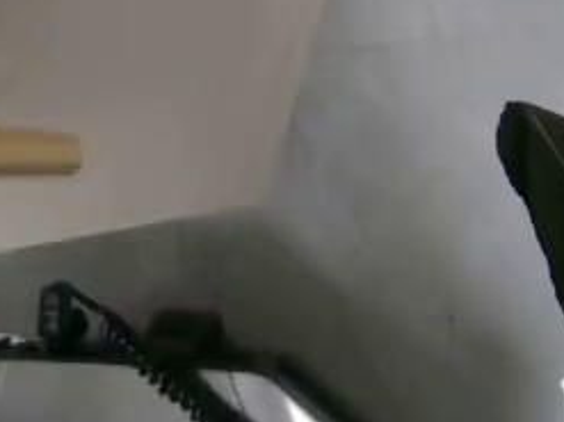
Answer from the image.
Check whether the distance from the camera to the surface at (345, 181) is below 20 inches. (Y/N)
N
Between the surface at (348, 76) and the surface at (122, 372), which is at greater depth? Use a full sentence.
When the surface at (348, 76) and the surface at (122, 372) are compared by camera distance, the farther is the surface at (348, 76).
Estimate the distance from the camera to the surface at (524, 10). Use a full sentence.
In this image, the depth of the surface at (524, 10) is roughly 26.5 inches.
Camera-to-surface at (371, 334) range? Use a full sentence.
From the lens, the surface at (371, 334) is about 28.1 inches away.
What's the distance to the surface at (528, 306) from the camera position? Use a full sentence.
The camera sees the surface at (528, 306) at a depth of 26.9 inches.
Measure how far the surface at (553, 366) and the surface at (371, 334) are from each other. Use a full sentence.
A string stretched from the surface at (553, 366) to the surface at (371, 334) would measure 5.9 inches.
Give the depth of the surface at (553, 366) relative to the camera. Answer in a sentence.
The distance between the camera and the surface at (553, 366) comes out to 26.9 inches.
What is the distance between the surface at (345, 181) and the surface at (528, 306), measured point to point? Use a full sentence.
distance from the surface at (345, 181) to the surface at (528, 306) is roughly 7.3 inches
